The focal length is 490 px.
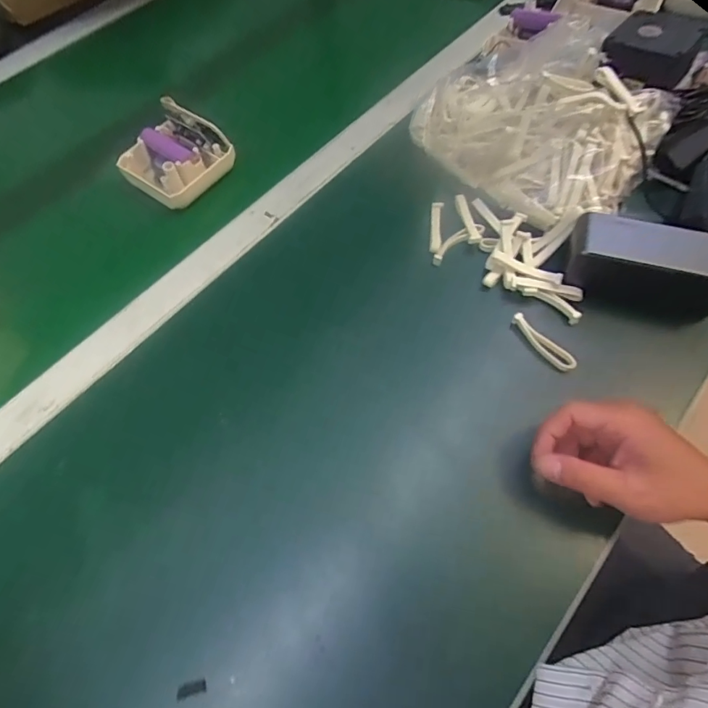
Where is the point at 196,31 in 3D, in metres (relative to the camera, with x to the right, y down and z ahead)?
(-0.253, -0.518, 0.790)

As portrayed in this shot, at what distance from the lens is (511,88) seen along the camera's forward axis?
1.713 feet

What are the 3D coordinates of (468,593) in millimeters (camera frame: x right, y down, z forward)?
(154, 324, 648)

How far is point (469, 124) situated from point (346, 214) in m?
0.160

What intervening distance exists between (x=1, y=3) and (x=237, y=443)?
0.644 m

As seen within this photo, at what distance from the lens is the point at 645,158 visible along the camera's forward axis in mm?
467

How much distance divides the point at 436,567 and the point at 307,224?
476 mm

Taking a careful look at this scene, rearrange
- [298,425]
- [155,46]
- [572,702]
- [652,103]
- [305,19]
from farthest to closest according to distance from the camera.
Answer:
[305,19] → [155,46] → [298,425] → [652,103] → [572,702]

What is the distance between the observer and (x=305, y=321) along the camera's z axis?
0.565 m

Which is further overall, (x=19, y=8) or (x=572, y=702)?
(x=19, y=8)

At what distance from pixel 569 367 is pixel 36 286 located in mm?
632

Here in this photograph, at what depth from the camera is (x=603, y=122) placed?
0.448 metres

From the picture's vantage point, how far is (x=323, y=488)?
2.123ft

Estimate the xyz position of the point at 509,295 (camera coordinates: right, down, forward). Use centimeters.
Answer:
(14.5, -5.4, 45.4)

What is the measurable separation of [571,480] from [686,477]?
0.067m

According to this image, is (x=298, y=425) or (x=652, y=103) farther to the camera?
(x=298, y=425)

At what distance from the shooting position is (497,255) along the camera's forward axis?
17.46 inches

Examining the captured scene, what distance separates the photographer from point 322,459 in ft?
2.108

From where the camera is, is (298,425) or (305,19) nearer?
(298,425)

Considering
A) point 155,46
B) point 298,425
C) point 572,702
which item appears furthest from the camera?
point 155,46

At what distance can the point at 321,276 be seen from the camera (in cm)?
53.7

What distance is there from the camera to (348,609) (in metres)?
0.644

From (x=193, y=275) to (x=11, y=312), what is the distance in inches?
13.00
